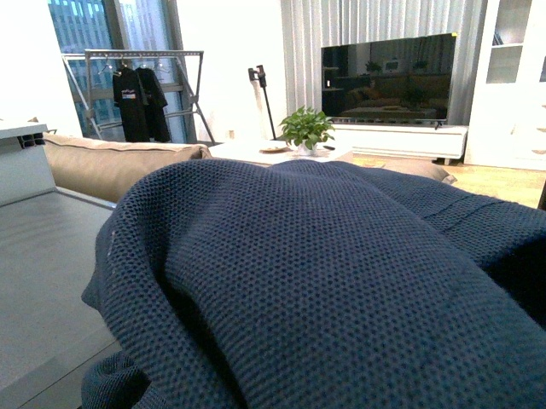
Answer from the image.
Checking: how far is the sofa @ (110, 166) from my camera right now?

about 81.8 cm

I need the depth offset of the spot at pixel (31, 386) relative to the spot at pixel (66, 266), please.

about -14.9 cm

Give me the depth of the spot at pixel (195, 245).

about 6.4 cm

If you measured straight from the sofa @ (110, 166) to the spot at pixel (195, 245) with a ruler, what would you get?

about 85.0 cm

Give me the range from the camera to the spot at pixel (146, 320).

about 6.0 cm

